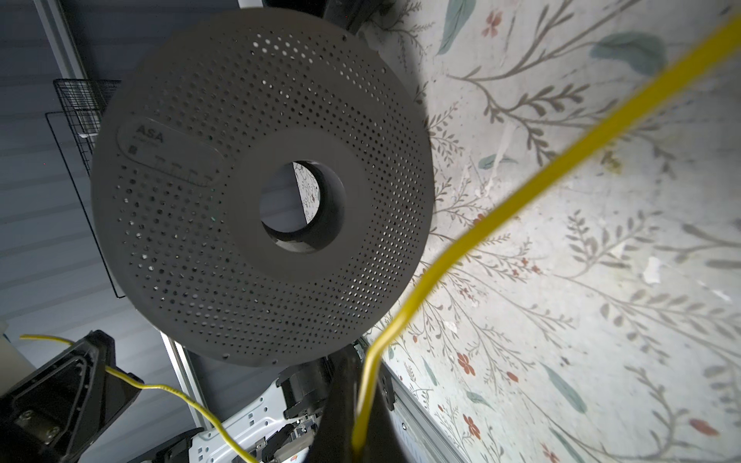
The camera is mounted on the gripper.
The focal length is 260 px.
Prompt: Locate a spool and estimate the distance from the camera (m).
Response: (261, 184), 0.150 m

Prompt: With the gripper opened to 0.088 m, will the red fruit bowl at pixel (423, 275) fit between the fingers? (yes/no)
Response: I can't spot any red fruit bowl.

